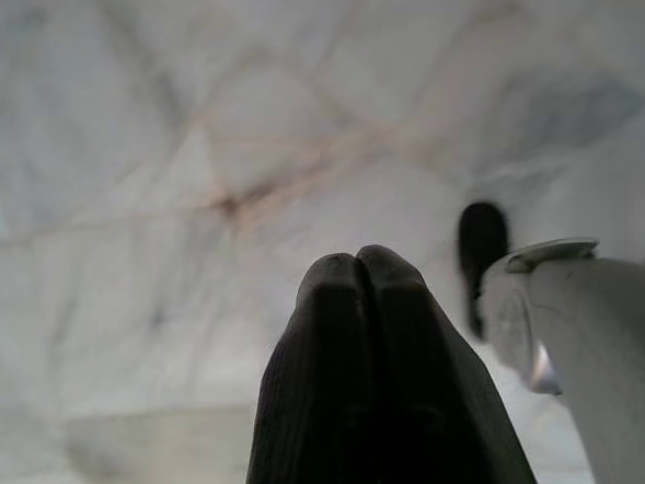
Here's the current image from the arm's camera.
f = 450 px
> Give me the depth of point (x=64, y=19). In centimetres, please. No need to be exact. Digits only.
80
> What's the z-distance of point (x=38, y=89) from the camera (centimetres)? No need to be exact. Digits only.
80
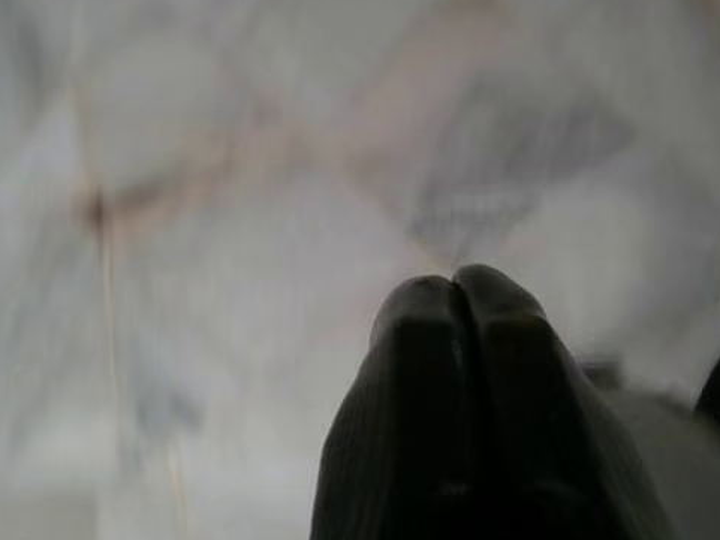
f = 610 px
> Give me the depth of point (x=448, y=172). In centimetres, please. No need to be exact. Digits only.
65
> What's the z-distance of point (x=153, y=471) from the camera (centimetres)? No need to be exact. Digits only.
70
